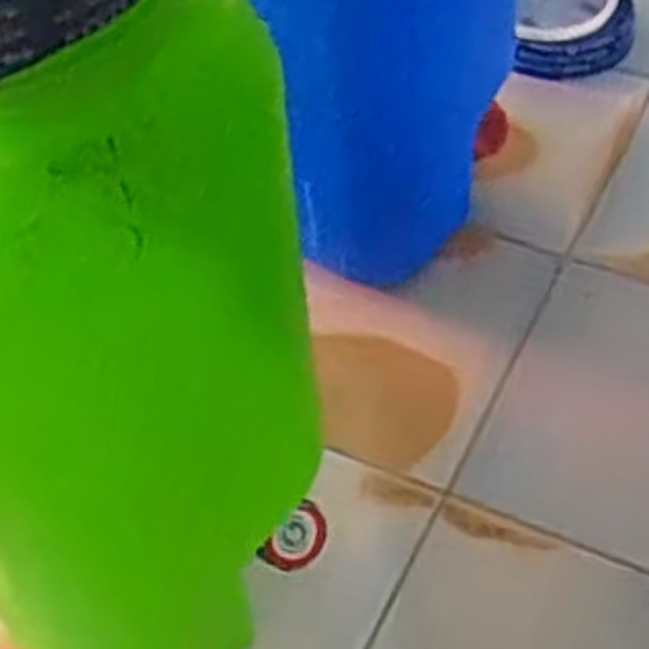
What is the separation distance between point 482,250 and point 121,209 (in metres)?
0.47

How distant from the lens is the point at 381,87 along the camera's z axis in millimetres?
720

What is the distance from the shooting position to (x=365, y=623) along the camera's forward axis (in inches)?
26.28

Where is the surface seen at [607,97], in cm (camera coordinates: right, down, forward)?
(20.9, -16.8, 91.2)

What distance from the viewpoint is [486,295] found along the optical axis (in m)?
0.83

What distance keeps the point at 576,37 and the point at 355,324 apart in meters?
0.31

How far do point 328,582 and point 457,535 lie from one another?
3.01 inches

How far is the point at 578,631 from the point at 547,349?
0.18 meters

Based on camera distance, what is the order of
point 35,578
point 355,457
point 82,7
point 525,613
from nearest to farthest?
point 82,7, point 35,578, point 525,613, point 355,457

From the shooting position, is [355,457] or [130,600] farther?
[355,457]

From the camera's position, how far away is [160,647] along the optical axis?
59.0 centimetres

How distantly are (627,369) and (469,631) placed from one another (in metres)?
0.20

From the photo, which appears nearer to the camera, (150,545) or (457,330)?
(150,545)

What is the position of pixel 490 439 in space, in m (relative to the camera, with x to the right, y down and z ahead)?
(0.097, 0.066, 0.734)

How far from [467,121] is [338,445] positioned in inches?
8.46

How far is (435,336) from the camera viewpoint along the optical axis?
785 mm

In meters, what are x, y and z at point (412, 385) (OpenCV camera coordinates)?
(0.054, 0.037, 0.763)

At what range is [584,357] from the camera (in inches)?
30.25

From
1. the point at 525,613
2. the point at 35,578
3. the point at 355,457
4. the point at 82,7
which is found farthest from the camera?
the point at 355,457

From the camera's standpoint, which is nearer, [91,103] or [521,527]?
[91,103]

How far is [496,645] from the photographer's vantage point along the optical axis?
657 mm

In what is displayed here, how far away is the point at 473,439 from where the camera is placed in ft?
2.42

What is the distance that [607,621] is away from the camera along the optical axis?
0.66m
